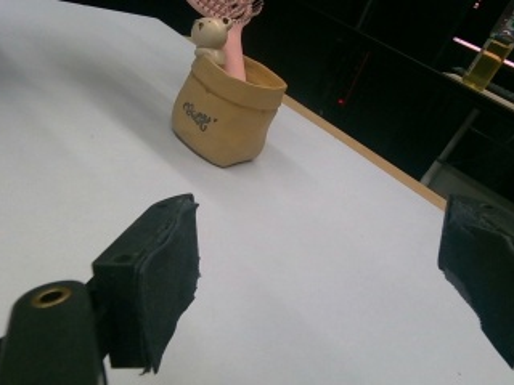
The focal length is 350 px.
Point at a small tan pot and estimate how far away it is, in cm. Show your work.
Pixel: (225, 106)
Edges: (182, 87), (267, 128)
Size in pixels = √((267 − 182)² + (128 − 87)²) = 94 px
Physical size ≈ 7.7 cm
Depth = focal length × physical size / size in pixels = 350 × 7.7 / 94 = 28.7 cm
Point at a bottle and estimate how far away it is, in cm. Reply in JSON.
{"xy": [498, 47], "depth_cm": 107.5}
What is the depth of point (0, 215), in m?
0.178
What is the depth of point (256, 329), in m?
0.181
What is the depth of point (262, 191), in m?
0.290
